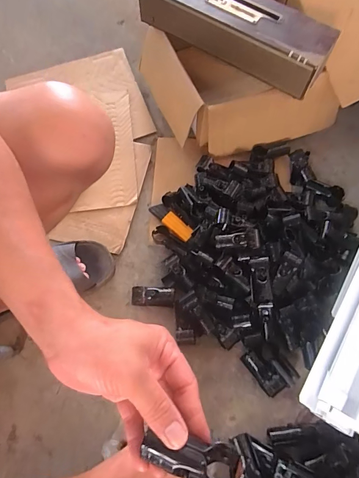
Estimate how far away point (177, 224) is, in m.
0.687
